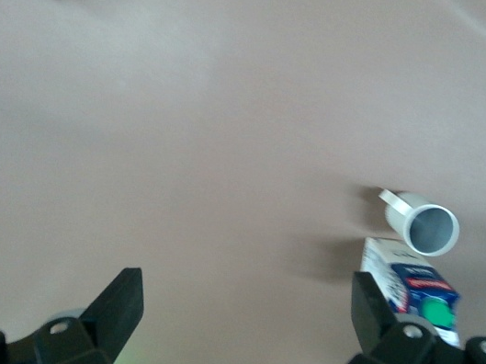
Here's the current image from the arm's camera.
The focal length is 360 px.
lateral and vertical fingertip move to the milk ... right 8.2 in, down 5.5 in
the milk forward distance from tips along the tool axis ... 11.4 in
